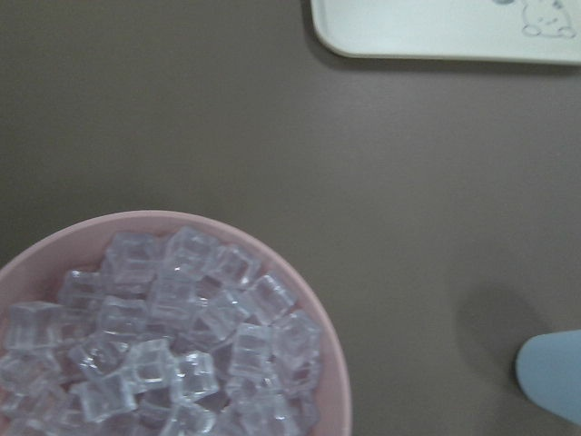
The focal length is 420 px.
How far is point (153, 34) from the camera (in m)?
0.354
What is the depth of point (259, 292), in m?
0.243
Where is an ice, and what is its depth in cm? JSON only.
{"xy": [270, 297], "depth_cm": 24.2}
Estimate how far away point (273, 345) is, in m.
0.242
